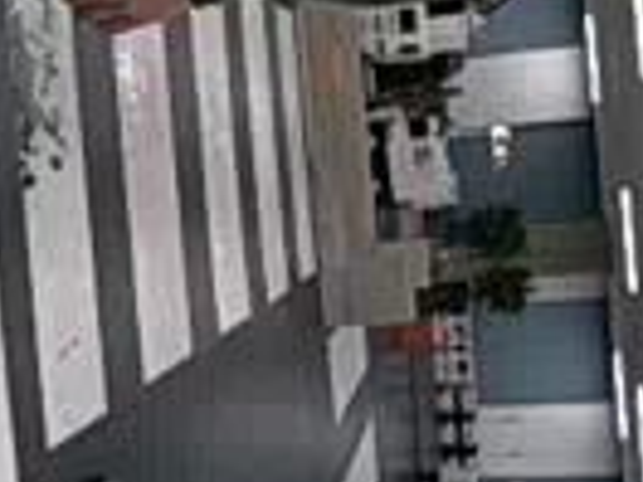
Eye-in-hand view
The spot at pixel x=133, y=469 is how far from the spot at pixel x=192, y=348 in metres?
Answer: ~0.77 m.
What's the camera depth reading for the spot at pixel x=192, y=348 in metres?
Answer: ~3.73 m.
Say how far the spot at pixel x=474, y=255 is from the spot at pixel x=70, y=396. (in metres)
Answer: ~9.00 m.
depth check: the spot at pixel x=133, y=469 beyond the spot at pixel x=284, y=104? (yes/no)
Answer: No.
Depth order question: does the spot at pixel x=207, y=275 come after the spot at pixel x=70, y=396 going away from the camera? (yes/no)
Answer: Yes.
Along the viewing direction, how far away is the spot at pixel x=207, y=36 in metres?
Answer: ~4.28 m.
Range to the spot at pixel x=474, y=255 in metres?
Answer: ~11.32 m.
